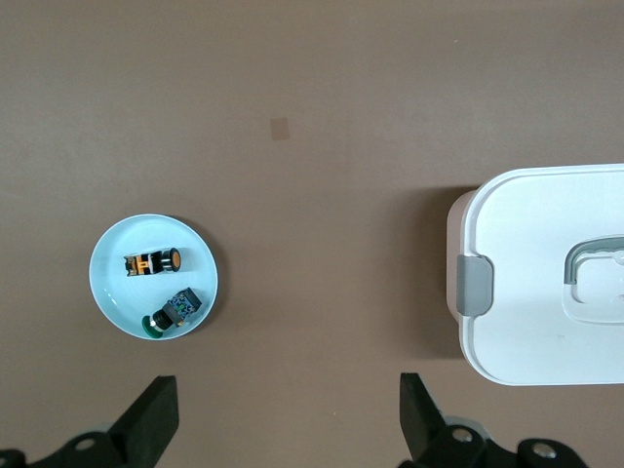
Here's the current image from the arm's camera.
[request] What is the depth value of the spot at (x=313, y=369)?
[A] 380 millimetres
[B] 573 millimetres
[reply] B
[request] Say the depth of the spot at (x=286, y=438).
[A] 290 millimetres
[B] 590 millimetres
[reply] B
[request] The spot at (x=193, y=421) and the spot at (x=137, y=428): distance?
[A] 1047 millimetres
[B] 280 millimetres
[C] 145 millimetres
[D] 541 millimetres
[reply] D
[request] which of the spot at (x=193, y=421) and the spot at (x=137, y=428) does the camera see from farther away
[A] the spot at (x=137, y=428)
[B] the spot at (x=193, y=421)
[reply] B
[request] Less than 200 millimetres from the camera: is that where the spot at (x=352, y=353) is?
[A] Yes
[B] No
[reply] B
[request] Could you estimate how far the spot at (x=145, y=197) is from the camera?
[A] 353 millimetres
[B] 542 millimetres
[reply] B
